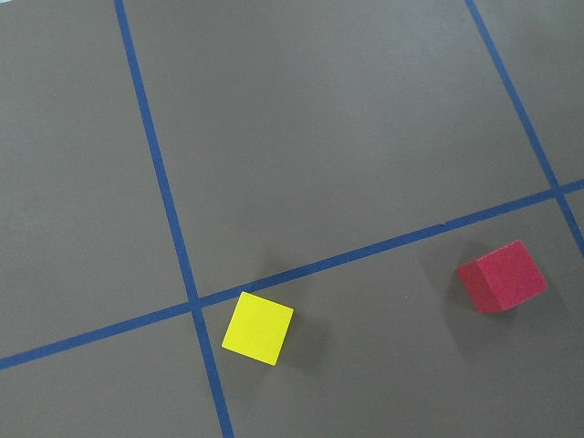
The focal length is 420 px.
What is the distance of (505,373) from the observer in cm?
42.1

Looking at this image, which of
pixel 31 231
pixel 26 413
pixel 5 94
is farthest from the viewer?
pixel 5 94

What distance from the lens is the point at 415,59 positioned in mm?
494

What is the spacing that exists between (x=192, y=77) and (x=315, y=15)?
163mm

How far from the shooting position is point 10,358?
412 mm

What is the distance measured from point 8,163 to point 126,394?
27.5cm

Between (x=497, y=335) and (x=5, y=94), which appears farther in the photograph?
(x=5, y=94)

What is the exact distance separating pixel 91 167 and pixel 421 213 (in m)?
0.358

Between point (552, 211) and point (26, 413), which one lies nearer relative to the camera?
point (26, 413)

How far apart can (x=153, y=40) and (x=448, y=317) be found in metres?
0.447

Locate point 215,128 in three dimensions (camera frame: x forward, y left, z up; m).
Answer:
(0.469, 0.084, 0.103)

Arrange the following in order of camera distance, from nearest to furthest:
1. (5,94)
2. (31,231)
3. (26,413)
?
(26,413), (31,231), (5,94)

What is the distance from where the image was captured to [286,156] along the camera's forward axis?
464mm

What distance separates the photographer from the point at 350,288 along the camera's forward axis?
0.435 m

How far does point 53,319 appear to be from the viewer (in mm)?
421

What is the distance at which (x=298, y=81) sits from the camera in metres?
0.484

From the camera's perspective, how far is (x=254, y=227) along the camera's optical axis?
0.446 m

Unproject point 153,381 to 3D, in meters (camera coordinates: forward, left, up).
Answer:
(0.411, 0.134, -0.156)

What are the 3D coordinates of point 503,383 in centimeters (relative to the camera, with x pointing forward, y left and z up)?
(41.8, -20.9, -16.1)

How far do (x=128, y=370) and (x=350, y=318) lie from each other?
225 millimetres

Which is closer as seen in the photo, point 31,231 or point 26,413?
point 26,413

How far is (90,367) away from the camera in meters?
0.412

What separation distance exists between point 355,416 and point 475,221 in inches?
9.32
